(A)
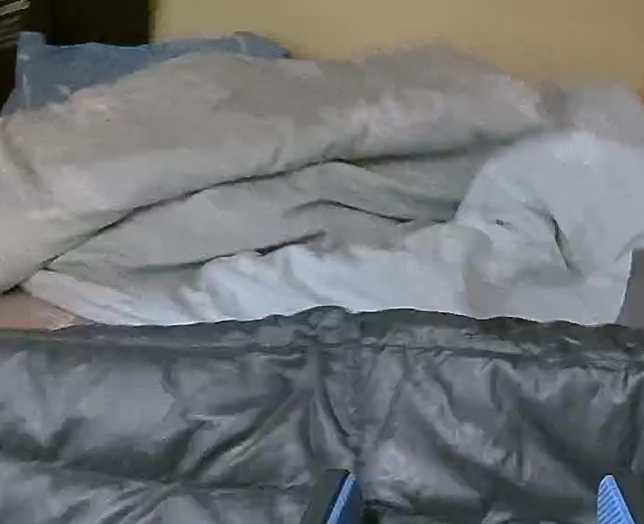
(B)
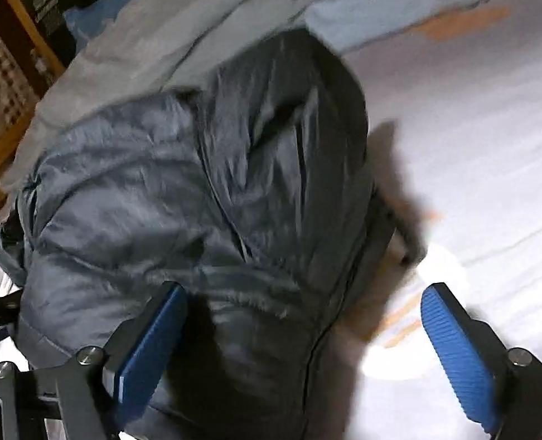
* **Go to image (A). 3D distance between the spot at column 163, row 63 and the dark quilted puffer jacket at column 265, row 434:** 0.86 m
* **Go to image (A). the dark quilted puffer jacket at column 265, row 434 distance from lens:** 0.14 m
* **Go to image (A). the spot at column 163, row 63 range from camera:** 0.87 m
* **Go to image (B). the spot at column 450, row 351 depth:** 0.08 m
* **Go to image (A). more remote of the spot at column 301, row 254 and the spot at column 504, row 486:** the spot at column 301, row 254
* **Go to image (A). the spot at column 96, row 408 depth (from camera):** 0.16 m
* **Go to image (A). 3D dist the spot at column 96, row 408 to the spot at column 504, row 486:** 0.12 m
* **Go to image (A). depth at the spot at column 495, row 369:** 0.12 m
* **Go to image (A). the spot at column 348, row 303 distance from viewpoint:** 0.53 m
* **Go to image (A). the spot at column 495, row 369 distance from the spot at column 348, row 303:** 0.41 m
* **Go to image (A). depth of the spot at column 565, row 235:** 0.55 m
